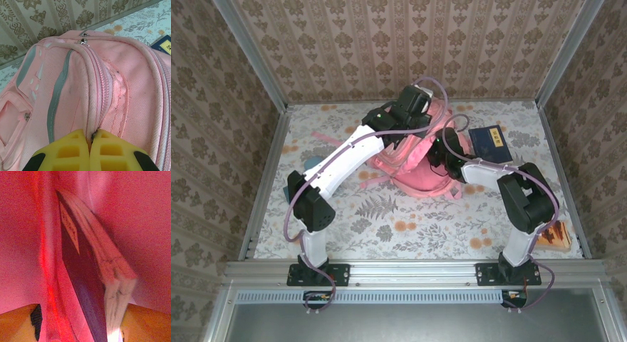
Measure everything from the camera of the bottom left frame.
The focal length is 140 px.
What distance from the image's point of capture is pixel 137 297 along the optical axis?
0.360 ft

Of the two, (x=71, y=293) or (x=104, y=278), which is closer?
(x=104, y=278)

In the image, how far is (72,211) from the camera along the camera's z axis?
3.71 inches

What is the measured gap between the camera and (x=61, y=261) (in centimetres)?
12.3

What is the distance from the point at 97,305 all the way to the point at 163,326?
0.111 feet

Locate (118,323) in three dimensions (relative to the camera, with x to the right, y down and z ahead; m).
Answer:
(0.019, 0.039, 0.082)

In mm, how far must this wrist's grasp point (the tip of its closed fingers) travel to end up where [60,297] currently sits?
45

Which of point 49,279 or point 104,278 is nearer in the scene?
point 104,278

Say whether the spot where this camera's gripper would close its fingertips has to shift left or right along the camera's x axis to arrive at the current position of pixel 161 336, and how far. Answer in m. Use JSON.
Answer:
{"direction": "right", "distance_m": 0.035}

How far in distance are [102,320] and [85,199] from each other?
8.6 cm

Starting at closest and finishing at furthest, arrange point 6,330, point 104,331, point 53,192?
point 6,330 → point 104,331 → point 53,192

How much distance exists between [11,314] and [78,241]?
0.058 metres

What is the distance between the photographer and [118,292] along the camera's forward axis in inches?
2.77

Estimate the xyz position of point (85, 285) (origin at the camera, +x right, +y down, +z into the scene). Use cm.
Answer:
(0.0, 2.0, 9.5)

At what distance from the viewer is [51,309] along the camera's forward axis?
5.21 inches

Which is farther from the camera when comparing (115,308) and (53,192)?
(53,192)

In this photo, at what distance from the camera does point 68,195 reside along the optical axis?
0.337 ft

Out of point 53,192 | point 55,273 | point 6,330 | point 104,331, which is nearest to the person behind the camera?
point 6,330

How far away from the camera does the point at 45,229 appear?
113 millimetres

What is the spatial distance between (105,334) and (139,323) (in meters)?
0.028

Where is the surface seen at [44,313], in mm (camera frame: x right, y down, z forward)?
(-39, 55, 132)

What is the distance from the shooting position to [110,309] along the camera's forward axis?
75mm

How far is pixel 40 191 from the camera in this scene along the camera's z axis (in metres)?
0.104

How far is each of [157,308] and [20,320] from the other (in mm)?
90

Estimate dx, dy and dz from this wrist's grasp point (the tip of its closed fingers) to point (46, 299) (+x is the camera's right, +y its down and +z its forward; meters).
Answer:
(-0.033, 0.006, 0.037)

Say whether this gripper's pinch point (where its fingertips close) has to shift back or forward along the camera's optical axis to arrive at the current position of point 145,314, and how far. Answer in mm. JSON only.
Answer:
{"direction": "back", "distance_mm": 19}

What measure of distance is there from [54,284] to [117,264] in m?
0.077
